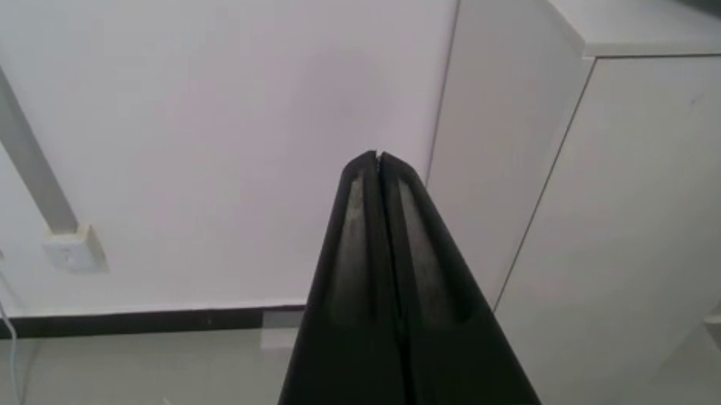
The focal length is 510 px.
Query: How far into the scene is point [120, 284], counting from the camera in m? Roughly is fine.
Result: I'd say 1.00 m.
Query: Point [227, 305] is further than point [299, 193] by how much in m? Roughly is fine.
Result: Around 0.22 m deeper.
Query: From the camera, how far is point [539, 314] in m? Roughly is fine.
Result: Maybe 0.61 m.
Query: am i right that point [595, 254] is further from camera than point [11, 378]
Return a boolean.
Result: False
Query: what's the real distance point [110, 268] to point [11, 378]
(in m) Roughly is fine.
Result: About 0.35 m apart.
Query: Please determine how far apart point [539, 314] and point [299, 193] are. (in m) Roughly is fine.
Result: Approximately 0.43 m.
